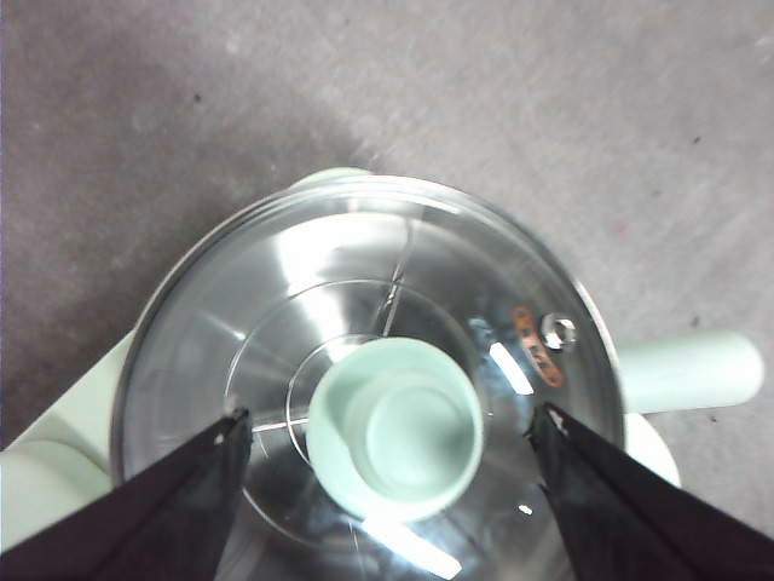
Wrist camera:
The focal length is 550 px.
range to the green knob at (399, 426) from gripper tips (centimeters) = 0.5
